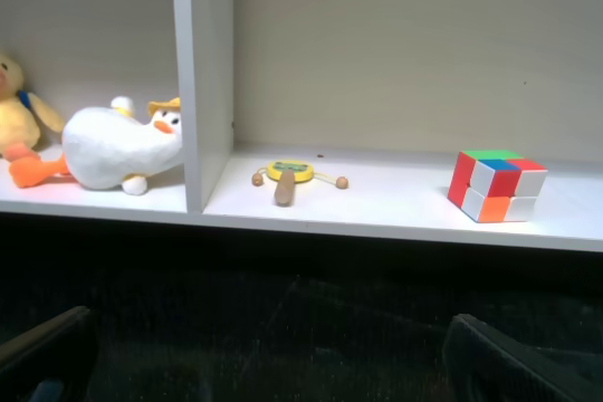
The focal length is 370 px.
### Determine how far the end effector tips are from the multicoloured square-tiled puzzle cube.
~27.3 centimetres.

